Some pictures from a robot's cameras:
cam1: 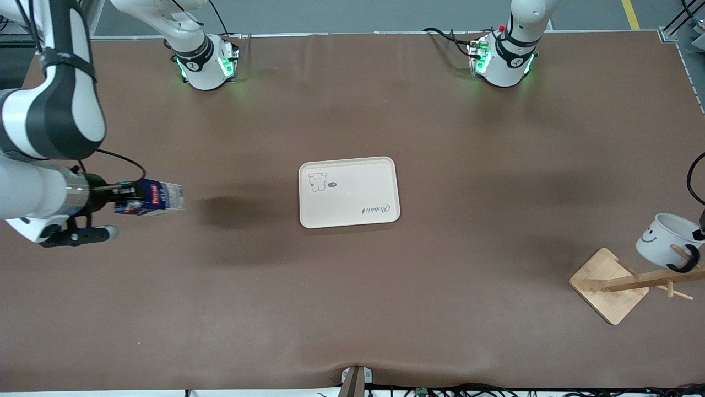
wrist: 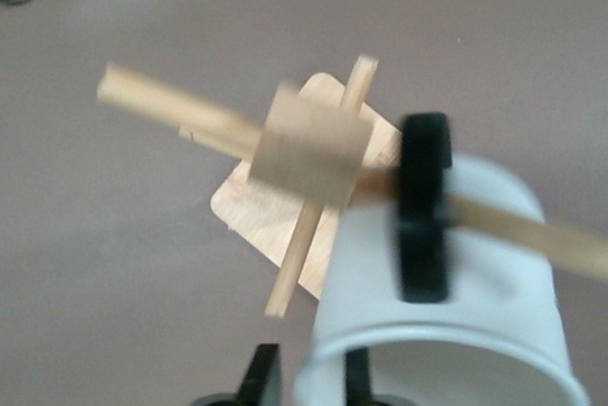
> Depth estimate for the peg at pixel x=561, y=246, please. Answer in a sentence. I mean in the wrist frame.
The peg at pixel x=561, y=246 has a depth from the camera of 5.4 inches.
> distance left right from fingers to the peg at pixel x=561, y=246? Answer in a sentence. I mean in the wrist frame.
The sideways correction needed to align the end effector with the peg at pixel x=561, y=246 is 2.8 inches to the right.
